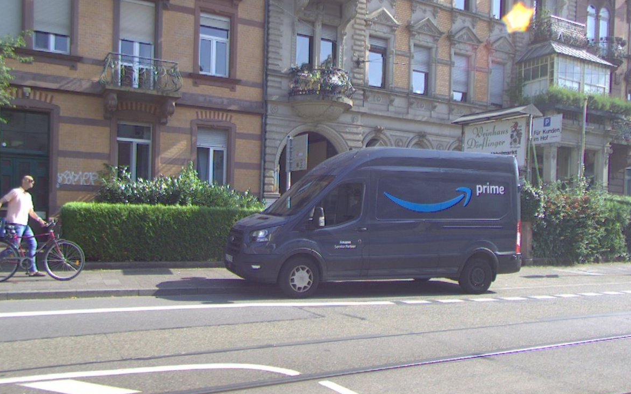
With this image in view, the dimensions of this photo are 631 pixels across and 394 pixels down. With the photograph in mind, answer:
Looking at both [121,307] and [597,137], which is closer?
[121,307]

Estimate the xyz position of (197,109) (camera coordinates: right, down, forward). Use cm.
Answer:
(-390, -275, 1730)

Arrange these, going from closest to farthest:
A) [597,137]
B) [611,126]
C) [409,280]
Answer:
[409,280]
[597,137]
[611,126]

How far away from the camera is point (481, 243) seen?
10.7m

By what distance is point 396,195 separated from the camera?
979 cm

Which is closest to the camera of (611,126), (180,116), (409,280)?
(409,280)

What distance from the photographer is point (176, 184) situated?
1567 cm

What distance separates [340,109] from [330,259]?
11616 mm

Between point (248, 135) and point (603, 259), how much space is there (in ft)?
40.6

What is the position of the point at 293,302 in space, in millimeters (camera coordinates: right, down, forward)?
(-370, 1628, 8451)

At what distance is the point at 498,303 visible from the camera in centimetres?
895

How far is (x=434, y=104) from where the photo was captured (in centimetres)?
2269

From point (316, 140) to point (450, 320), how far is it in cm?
1576

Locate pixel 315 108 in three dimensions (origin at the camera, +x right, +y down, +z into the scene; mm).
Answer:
(-16, -2965, 18713)

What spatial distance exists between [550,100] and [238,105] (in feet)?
43.2

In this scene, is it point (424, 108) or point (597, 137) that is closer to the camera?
point (424, 108)

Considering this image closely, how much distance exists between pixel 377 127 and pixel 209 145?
6.76 metres

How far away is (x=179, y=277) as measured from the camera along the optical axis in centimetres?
1009

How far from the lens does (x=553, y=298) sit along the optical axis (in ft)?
32.7

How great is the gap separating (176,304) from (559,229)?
525 inches

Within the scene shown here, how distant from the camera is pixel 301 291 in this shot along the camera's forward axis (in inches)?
357

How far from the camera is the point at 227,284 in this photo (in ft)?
31.3

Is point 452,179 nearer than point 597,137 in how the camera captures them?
Yes
